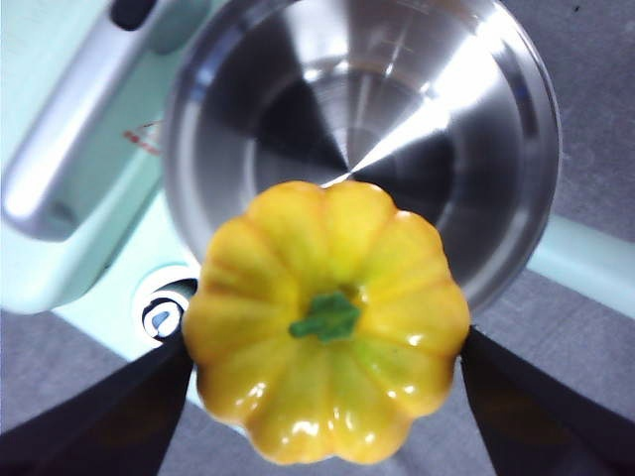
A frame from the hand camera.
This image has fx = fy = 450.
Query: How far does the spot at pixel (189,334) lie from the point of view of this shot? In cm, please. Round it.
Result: around 10cm
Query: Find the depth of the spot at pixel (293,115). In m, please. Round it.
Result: around 0.22m
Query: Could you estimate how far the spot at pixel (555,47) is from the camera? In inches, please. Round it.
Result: around 12in
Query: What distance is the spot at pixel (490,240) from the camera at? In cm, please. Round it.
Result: around 19cm
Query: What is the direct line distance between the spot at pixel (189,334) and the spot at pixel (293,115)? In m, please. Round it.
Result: around 0.15m
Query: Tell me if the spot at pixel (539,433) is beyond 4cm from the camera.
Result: yes
